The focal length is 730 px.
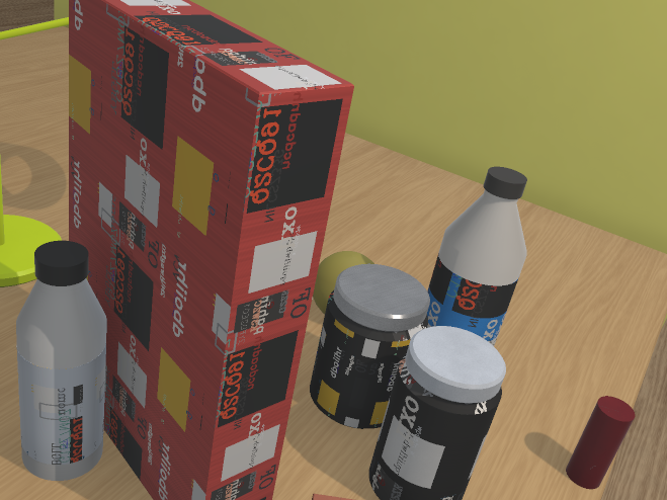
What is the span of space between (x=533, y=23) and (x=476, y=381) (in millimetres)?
635

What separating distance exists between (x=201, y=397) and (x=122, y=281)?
0.315 ft

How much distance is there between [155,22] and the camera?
364 mm

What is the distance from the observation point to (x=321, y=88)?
32.0 cm

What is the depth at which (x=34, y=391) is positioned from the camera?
44.0 centimetres

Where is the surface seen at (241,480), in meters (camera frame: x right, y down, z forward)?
(-0.055, 0.136, 0.432)

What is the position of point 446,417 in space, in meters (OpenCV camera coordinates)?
(0.070, 0.103, 0.451)

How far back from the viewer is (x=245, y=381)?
38.7 centimetres

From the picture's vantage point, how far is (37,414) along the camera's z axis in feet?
1.470

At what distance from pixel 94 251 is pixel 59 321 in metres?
0.061

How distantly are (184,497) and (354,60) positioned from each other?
0.784m

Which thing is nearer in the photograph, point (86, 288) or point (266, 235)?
point (266, 235)

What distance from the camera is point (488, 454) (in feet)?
1.881

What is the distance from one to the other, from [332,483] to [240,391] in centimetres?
16.6

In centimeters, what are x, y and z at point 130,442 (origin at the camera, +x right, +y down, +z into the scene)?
(-13.7, 13.0, 48.7)

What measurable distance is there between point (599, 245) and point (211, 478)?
68.4cm

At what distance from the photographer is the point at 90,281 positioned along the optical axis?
18.97 inches

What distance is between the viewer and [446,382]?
44.4cm

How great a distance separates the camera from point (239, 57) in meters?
0.337
